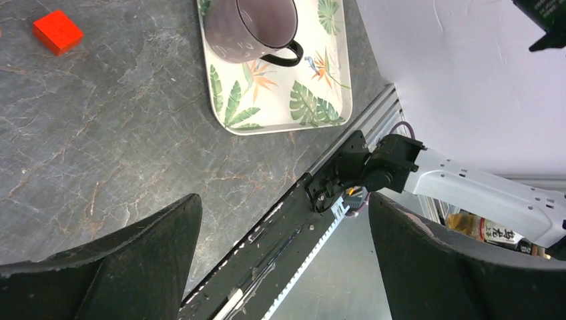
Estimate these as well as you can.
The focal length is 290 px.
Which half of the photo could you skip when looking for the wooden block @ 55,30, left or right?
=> Right
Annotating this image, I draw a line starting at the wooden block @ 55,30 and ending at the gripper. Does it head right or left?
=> Right
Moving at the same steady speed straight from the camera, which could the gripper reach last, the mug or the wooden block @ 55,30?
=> The mug
